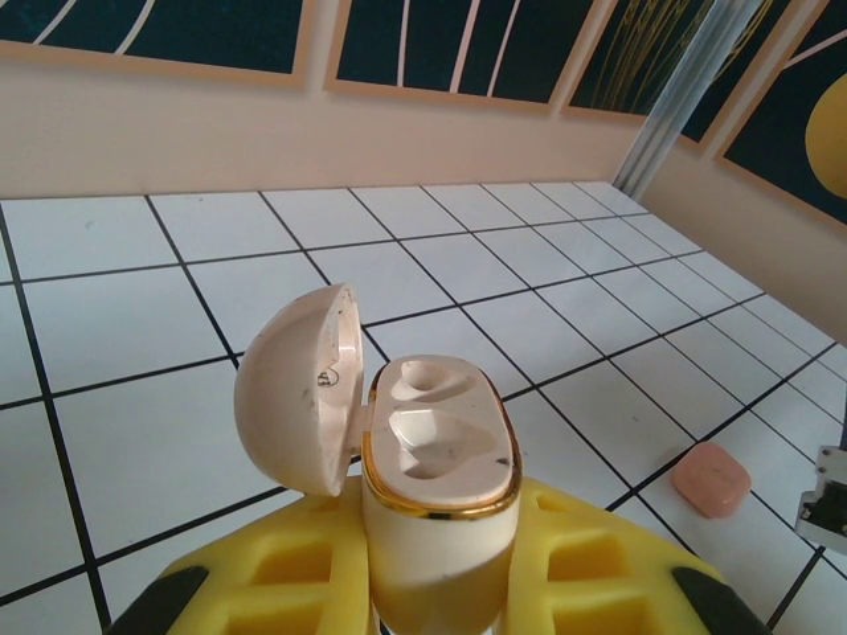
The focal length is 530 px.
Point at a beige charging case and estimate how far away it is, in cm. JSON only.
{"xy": [433, 437], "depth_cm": 8.1}
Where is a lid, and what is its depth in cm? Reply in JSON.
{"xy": [298, 382], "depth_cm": 6.2}
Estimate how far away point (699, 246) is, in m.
0.76
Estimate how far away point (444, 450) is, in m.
0.08
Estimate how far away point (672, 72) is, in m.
0.77
